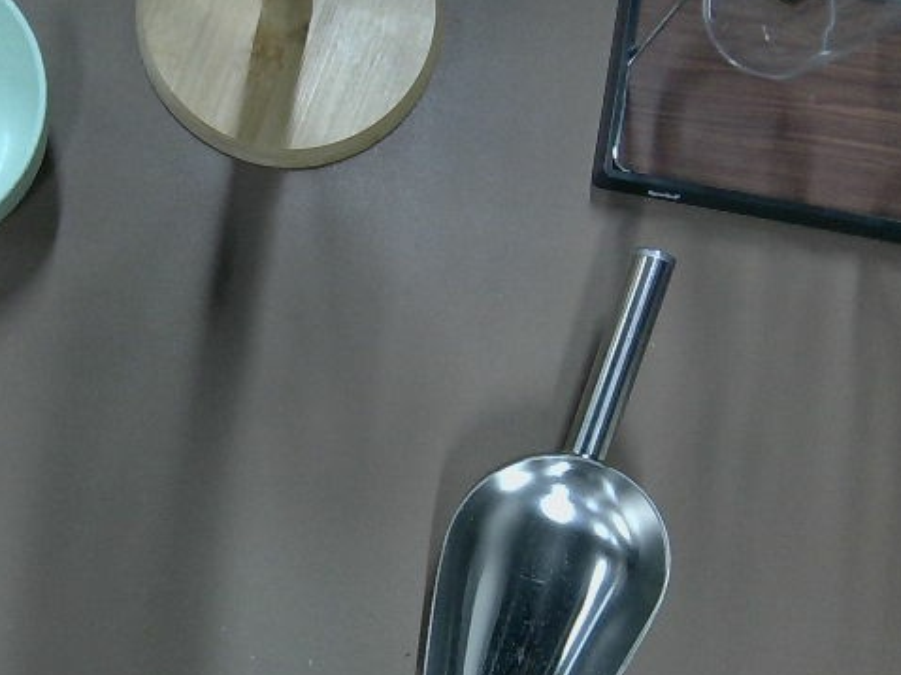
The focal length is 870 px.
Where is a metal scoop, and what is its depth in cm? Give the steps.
Pixel: (553, 570)
Edges: (503, 469), (668, 563)
Span in the image = √((668 − 503)² + (563 − 469)²) = 190 px
Physical span ≈ 8.1 cm
Depth = focal length × physical span / span in the image = 870 × 8.1 / 190 = 37.1 cm
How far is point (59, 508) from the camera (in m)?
0.409
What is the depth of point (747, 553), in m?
0.416
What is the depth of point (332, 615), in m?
0.408
